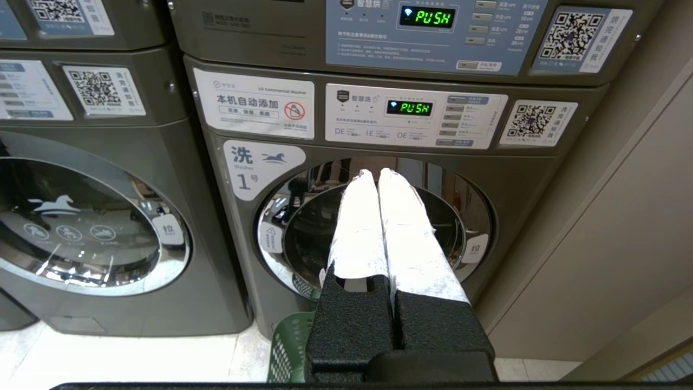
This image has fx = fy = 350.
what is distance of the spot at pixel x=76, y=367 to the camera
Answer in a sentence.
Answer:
Relative to the camera, the spot at pixel x=76, y=367 sits at a depth of 111.1 cm.
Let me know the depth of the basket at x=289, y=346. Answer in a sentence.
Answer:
The camera is separated from the basket at x=289, y=346 by 98.2 cm.
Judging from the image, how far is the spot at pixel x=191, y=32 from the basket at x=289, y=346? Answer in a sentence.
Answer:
The distance from the spot at pixel x=191, y=32 to the basket at x=289, y=346 is 81.8 cm.
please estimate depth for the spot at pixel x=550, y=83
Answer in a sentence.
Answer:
The distance between the lens and the spot at pixel x=550, y=83 is 52.0 cm.
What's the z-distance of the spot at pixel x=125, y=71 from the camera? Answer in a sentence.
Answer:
In this image, the depth of the spot at pixel x=125, y=71 is roughly 54.7 cm.
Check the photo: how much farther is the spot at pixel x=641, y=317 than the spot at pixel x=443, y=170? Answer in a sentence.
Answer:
The additional distance from the camera to the spot at pixel x=641, y=317, beyond the spot at pixel x=443, y=170, is 33.9 cm.
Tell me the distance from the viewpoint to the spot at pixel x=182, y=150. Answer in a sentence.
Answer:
The spot at pixel x=182, y=150 is at a depth of 67.4 cm.
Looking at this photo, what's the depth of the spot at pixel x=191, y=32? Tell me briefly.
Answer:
The depth of the spot at pixel x=191, y=32 is 49.1 cm.
